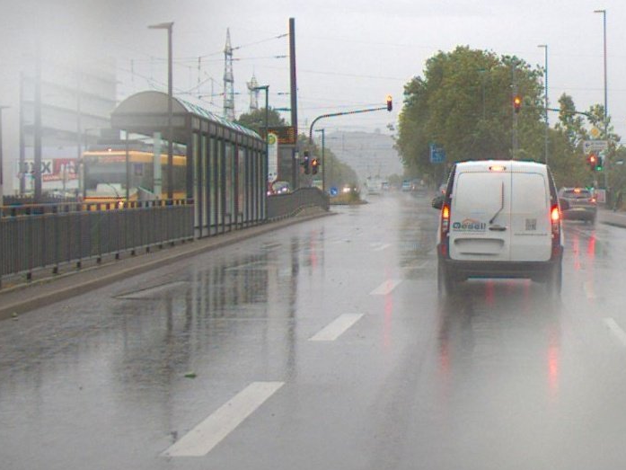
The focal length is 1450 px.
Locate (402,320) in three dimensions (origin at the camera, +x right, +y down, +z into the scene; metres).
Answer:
(1.03, 0.93, 16.59)

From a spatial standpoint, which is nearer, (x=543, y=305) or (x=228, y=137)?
(x=543, y=305)

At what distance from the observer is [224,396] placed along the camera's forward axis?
10.6 metres

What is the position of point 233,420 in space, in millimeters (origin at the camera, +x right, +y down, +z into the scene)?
(-493, 1131, 9519)

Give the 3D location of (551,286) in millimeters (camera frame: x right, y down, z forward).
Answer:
(3234, 666, 19524)

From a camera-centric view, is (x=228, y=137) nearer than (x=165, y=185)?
No

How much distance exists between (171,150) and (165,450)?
2405 cm

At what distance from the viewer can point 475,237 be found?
63.0 feet

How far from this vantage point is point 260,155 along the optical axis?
47.9 m

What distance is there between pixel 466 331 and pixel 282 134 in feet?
155

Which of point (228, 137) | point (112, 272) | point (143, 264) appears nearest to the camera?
point (112, 272)

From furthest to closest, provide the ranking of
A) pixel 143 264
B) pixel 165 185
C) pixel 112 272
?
pixel 165 185, pixel 143 264, pixel 112 272

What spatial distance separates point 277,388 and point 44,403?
1673 millimetres

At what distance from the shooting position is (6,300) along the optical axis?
17628mm

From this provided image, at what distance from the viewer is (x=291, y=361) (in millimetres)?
12731

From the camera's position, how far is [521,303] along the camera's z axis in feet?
62.7

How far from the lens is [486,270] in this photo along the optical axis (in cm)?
1911

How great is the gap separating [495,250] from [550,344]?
1396 mm

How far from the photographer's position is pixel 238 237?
124 feet

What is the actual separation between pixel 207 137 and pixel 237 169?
564cm

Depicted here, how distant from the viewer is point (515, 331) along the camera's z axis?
19076 millimetres

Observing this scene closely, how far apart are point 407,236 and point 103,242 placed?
269 inches

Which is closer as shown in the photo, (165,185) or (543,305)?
(543,305)
